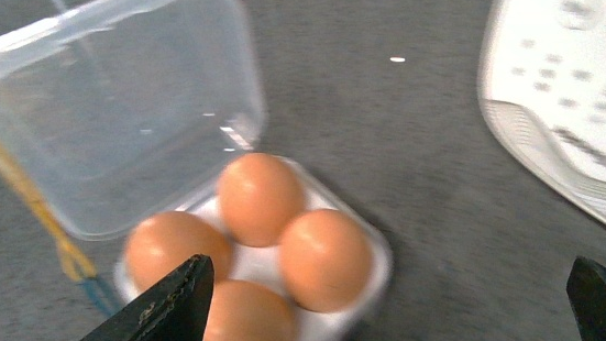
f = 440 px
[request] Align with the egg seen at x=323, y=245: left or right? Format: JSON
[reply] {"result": "left"}
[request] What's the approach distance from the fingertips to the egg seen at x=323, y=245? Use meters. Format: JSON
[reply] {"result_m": 0.065}
